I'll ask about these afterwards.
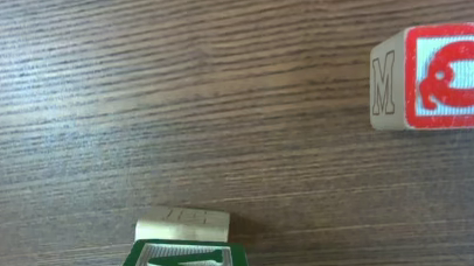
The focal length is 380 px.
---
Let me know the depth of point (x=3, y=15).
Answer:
~15.0 cm
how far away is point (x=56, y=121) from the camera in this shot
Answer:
~15.0 cm
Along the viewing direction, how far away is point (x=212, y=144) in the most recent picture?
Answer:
~14.9 cm
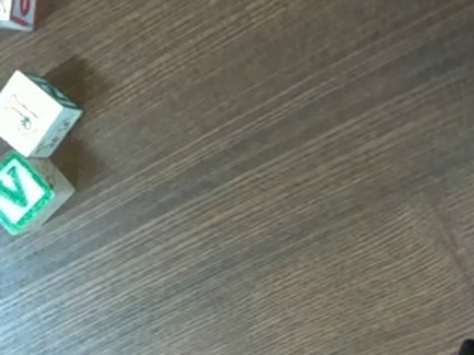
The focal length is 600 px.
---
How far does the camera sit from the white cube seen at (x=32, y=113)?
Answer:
~26.7 cm
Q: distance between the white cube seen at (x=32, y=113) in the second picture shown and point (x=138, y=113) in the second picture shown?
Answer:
~5.3 cm
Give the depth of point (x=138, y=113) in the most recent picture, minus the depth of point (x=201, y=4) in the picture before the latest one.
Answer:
14.6 cm
